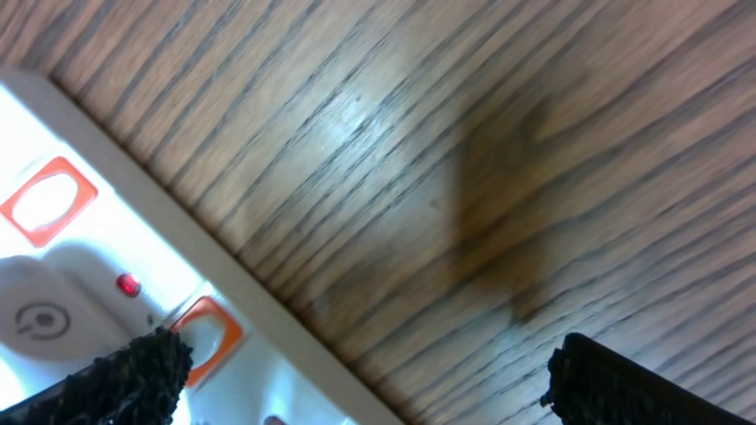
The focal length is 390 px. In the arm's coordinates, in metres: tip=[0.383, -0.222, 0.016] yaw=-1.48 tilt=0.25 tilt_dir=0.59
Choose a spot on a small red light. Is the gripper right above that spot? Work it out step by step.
Small red light: pixel (126, 283)
Going straight down, the gripper lands at: (383, 310)
Error right in the image: about -0.065 m
Error up in the image: about 0.014 m
Image right, in the arm's axes = (cos(yaw), sin(yaw)) = (cos(-1.48), sin(-1.48)) = (0.091, -0.996)
Image up, in the arm's axes = (-sin(yaw), cos(yaw)) = (0.996, 0.091)
Move = error right * image right + error up * image up = -0.065 * (0.091, -0.996) + 0.014 * (0.996, 0.091) = (0.008, 0.066) m
Target = tip + move = (0.383, -0.222) + (0.008, 0.066) = (0.391, -0.156) m
Distance to move = sqrt(0.008^2 + 0.066^2) = 0.066 m
Lined up (within 0.02 m)? 0.066 >= 0.02, so no
